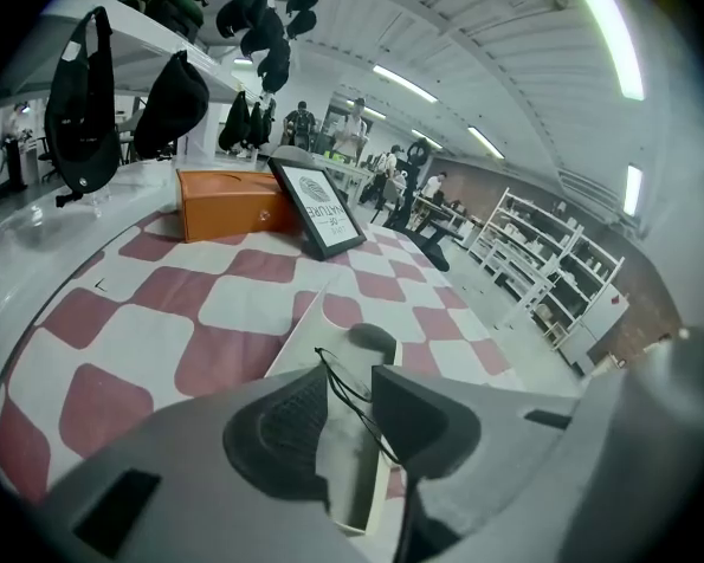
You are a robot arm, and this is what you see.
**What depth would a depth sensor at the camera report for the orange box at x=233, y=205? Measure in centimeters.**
22.0 centimeters

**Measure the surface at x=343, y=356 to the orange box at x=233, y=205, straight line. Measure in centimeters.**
25.3 centimeters

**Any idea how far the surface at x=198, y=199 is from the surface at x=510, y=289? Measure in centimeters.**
468.1 centimeters

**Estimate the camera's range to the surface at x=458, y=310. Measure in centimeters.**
31.0 centimeters

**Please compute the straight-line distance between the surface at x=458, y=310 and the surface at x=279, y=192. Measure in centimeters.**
38.6 centimeters

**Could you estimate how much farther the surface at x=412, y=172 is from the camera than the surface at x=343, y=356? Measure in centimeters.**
80.9 centimeters

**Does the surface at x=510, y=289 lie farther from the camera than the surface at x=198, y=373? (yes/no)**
Yes

